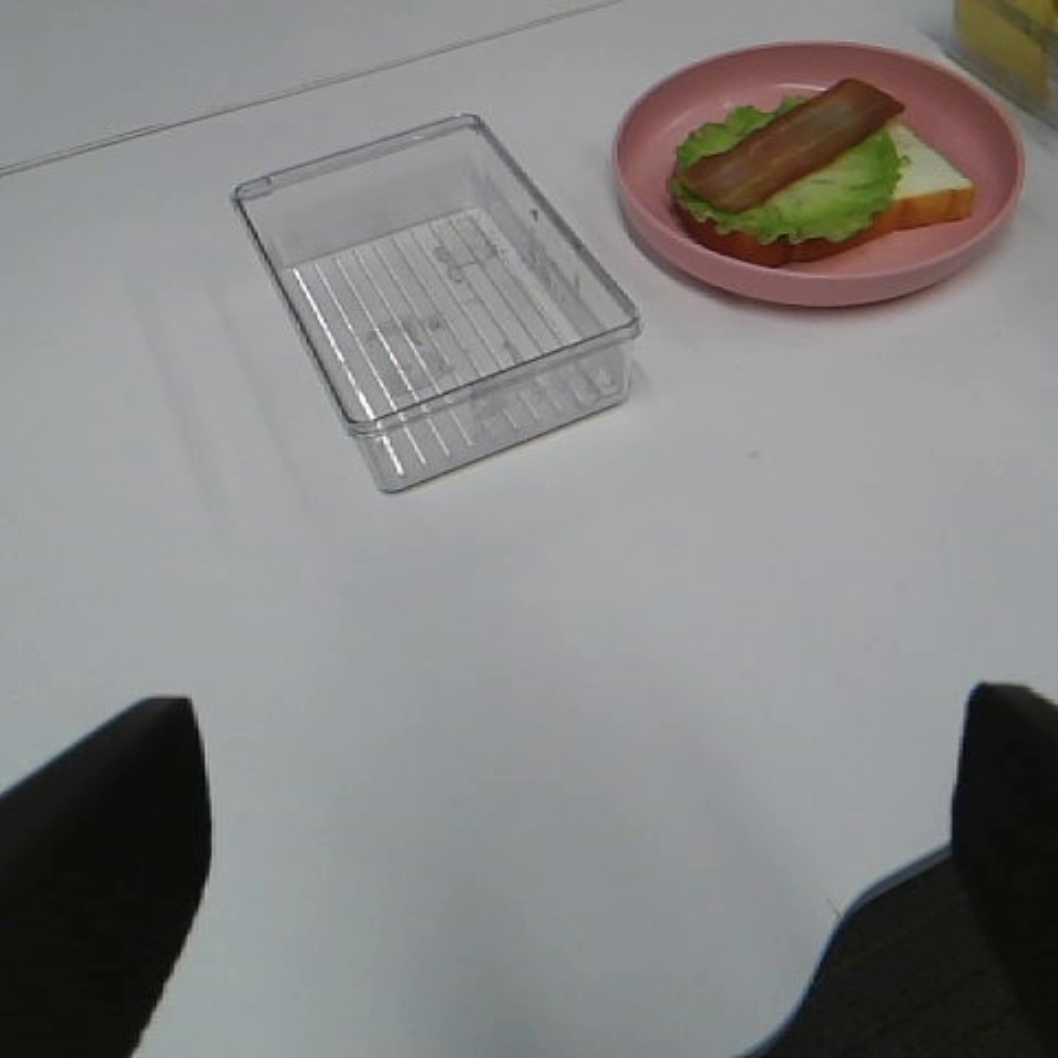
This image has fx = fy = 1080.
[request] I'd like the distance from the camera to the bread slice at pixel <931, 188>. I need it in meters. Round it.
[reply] Depth: 0.55 m.
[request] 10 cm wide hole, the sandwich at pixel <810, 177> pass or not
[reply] No
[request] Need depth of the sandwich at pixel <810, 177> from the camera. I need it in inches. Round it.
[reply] Its depth is about 22 in.
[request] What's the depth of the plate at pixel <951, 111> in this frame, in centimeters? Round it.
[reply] 60 cm or so.
